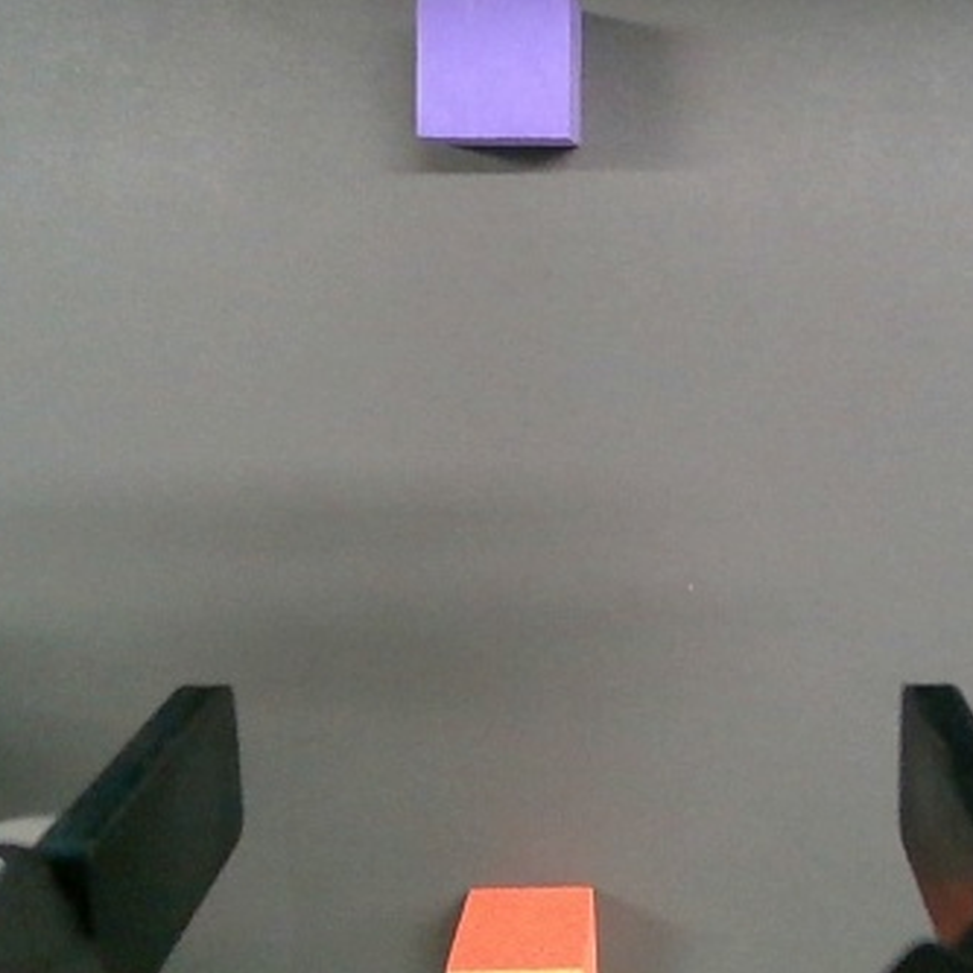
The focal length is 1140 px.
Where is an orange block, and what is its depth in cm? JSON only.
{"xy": [527, 951], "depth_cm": 49.0}
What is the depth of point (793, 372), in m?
0.508
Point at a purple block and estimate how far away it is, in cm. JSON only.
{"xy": [501, 65], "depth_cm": 43.9}
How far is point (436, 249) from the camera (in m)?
0.509
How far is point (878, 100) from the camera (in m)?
0.494
